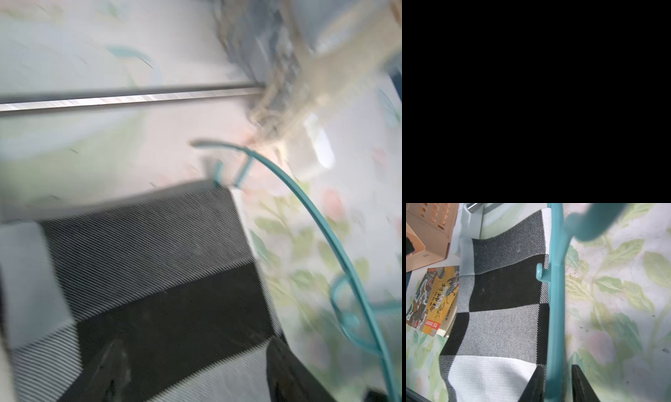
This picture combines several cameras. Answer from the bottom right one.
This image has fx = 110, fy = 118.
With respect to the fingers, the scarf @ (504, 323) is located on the left.
